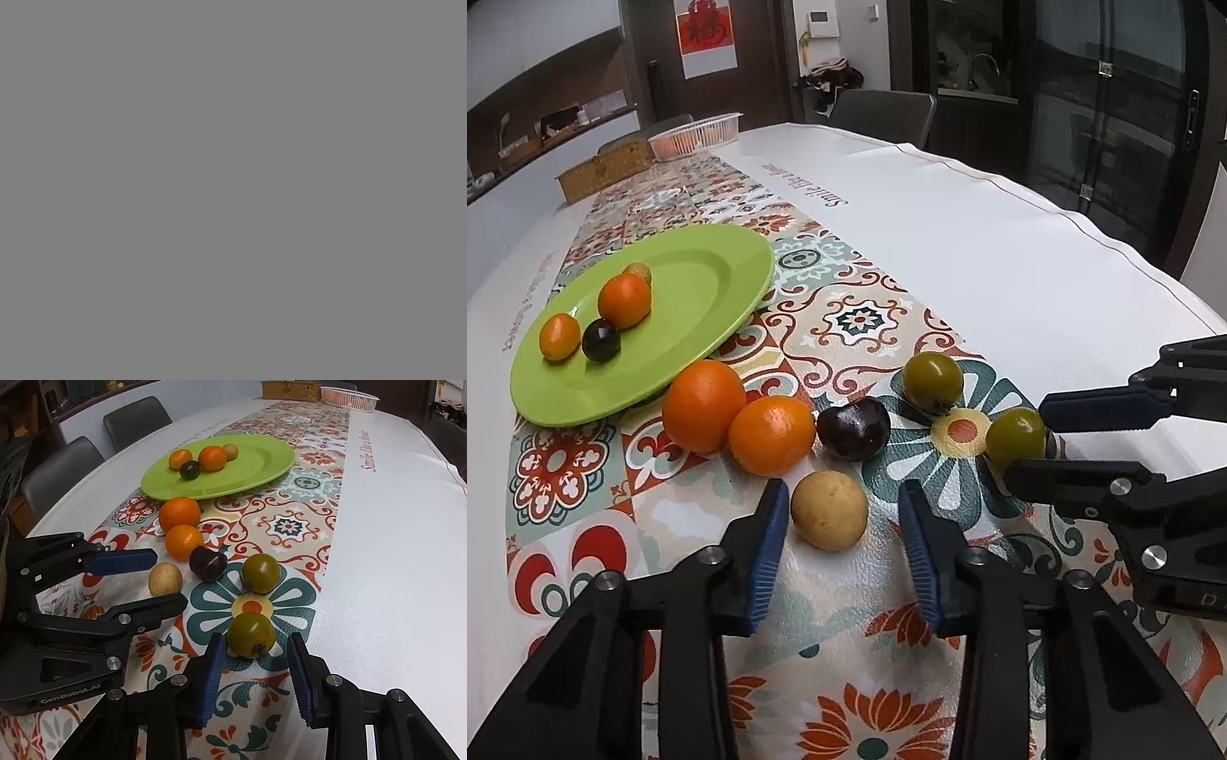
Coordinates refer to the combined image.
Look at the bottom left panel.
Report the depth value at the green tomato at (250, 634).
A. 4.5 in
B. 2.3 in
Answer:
A
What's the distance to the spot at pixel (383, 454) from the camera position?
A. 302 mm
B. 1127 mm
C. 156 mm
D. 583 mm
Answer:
A
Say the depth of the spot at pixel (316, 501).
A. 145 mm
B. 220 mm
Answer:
B
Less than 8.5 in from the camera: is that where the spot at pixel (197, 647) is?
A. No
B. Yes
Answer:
B
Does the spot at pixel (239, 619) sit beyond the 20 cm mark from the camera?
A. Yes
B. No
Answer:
B
